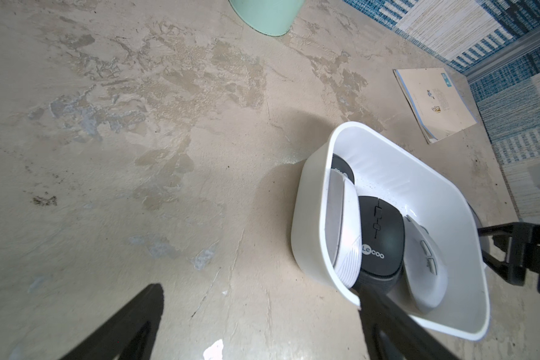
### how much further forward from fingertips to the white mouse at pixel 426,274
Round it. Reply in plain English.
Along the gripper's pointing direction, the white mouse at pixel 426,274 lies ahead of the fingertips by 0.10m.

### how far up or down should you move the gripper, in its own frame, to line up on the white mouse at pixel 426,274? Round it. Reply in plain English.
In the end effector's frame, the vertical correction needed to align with the white mouse at pixel 426,274 is 0.11m down.

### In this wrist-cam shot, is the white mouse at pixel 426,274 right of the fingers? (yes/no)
Yes.

